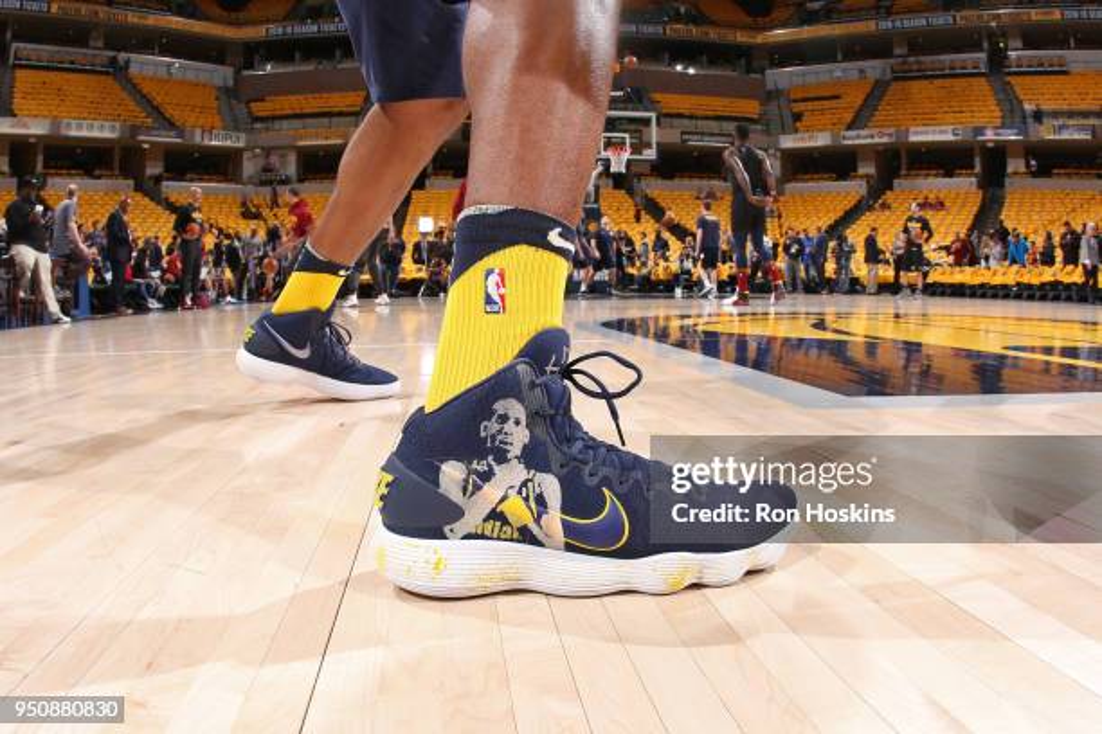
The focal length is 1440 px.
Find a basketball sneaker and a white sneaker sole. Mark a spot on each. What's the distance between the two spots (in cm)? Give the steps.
Basketball sneaker: at (542, 495), depth ~ 112.5 cm
White sneaker sole: at (551, 569), depth ~ 110.9 cm
Offset across the image ~ 5.6 cm
Depth offset = 112.5 - 110.9 = 1.6 cm
Distance = sqrt(offset across the image**2 + depth offset**2) = sqrt(5.6**2 + 1.6**2) = 5.8 cm
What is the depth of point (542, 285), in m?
1.163
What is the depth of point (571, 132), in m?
1.168
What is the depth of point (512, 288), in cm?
115.2
